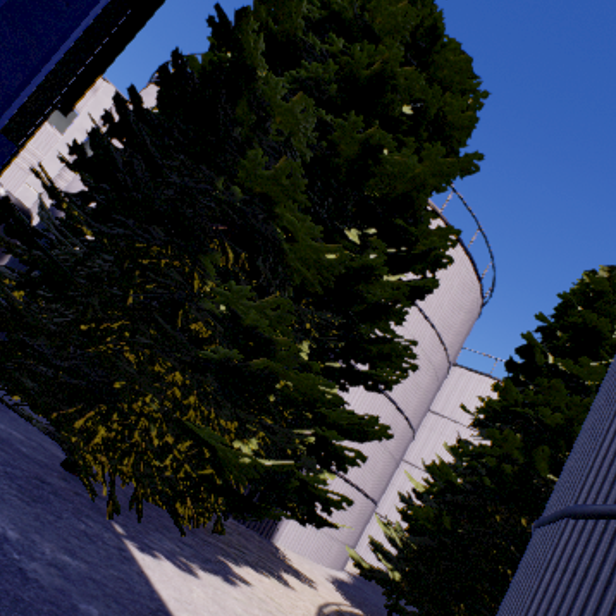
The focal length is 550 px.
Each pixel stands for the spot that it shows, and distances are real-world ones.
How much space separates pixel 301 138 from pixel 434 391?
624 inches

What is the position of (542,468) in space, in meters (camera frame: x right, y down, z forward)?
(5.90, 4.11, 14.32)

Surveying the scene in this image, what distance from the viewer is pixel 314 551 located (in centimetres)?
1777

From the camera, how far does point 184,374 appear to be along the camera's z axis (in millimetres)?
8578

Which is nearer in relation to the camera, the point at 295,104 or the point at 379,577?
the point at 295,104

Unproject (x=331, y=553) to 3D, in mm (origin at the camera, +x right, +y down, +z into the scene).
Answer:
(729, 8386, 18662)

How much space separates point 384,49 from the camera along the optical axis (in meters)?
9.14

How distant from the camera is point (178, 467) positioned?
23.9 feet

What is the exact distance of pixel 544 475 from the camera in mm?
14418

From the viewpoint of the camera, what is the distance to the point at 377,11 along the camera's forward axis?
9.56 meters

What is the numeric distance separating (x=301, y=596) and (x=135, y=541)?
4.99 m

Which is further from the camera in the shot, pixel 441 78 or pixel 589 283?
pixel 589 283

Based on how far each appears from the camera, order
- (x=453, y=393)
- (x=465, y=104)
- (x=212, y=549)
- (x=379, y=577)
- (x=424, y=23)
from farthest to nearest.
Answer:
(x=453, y=393)
(x=379, y=577)
(x=465, y=104)
(x=424, y=23)
(x=212, y=549)

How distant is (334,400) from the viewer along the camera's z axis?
30.1 ft

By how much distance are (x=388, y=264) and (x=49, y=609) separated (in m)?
11.4

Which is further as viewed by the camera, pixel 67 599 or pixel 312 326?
pixel 312 326

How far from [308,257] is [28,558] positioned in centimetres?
531

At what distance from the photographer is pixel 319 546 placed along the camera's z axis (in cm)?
1794

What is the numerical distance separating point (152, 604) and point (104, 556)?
0.87 meters

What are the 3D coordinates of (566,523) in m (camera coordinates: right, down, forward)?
(2.17, 1.83, 4.76)

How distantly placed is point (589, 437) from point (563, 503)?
2.56 feet

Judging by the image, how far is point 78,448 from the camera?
7067mm

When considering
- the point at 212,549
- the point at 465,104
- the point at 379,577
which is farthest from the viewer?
the point at 379,577
